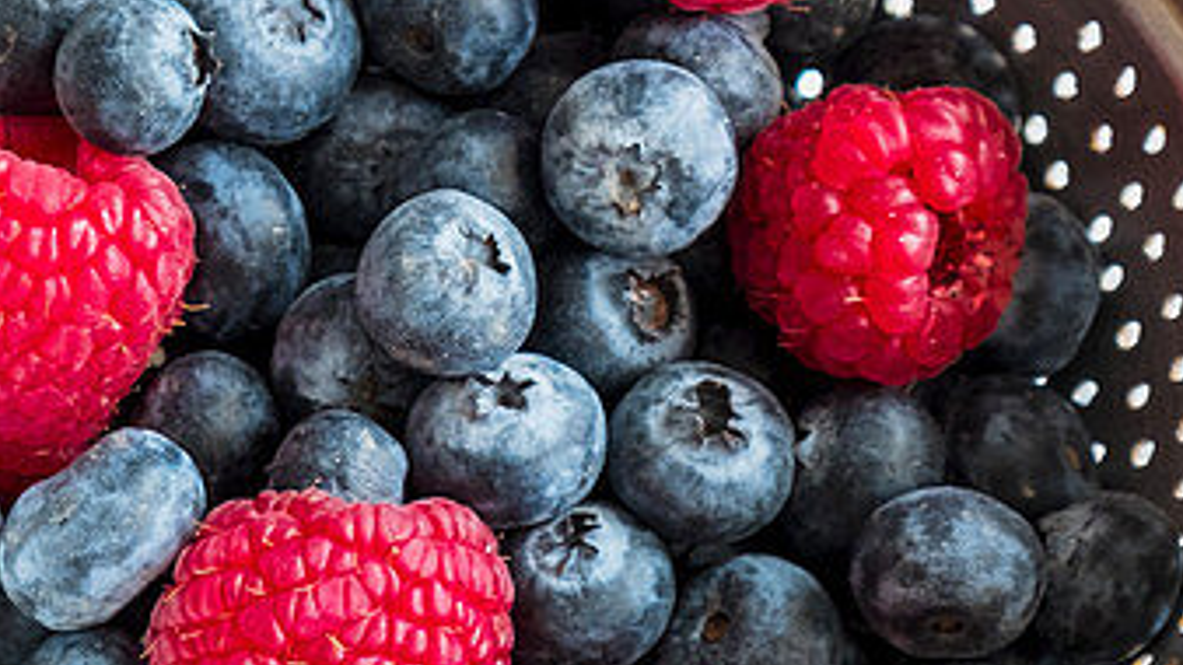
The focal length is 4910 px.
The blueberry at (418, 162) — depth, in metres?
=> 0.401 m.
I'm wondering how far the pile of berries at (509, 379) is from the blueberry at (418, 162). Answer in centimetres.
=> 2.4 cm.
